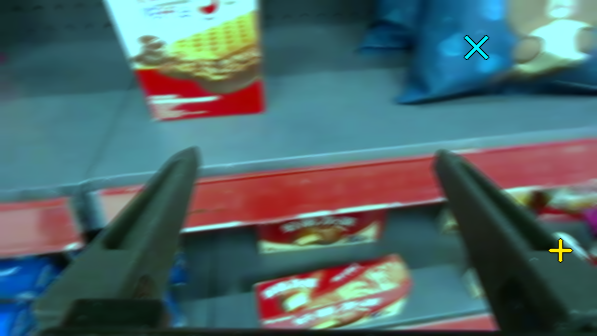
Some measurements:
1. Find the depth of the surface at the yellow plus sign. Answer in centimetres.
7.6
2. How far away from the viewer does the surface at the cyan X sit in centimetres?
24.7
